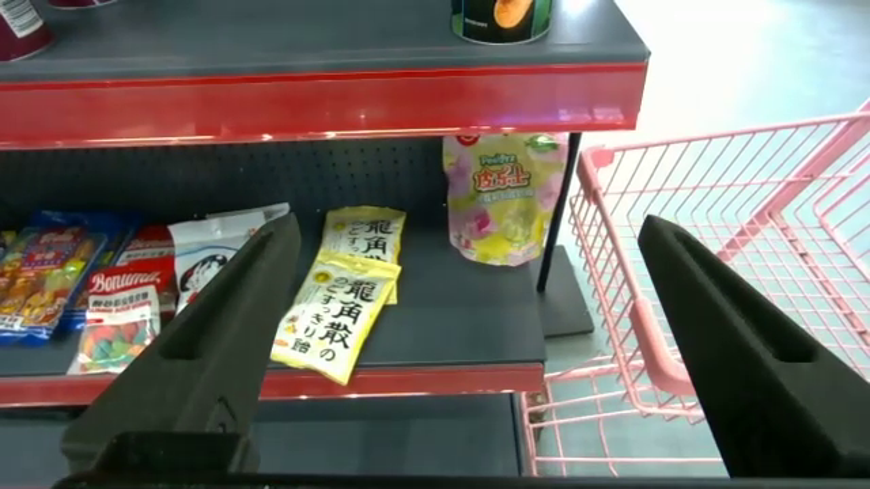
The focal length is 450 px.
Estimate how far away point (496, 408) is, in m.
0.933
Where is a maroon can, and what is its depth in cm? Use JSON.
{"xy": [25, 34], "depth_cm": 28.9}
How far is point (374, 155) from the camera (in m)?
0.686
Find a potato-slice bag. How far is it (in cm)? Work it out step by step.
Pixel: (328, 321)
Edges: (306, 366), (360, 258)
Apparent size = sqrt((360 - 306)^2 + (366 - 258)^2) = 121 px
Physical size: about 17.7 cm
Depth = focal length * physical size / apparent size = 450 * 17.7 / 121 = 65.8 cm
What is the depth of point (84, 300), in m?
0.663
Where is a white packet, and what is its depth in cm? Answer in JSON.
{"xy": [210, 239], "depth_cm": 67.3}
